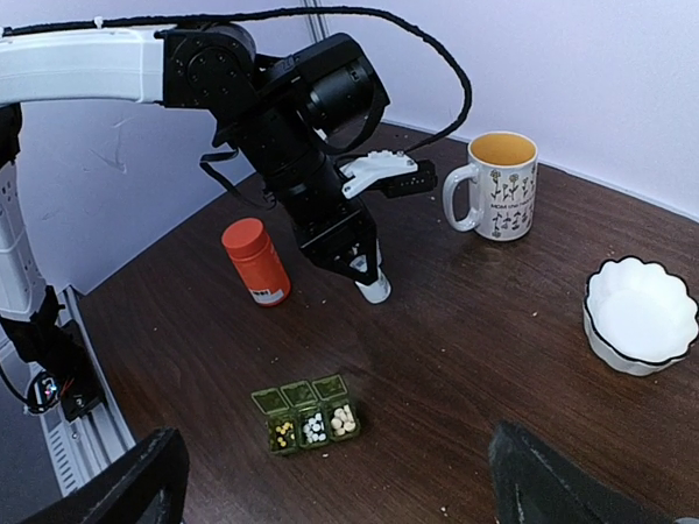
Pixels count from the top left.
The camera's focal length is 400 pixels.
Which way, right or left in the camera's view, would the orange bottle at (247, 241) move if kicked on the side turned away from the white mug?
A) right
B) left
A
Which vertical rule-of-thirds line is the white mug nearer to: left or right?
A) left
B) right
B
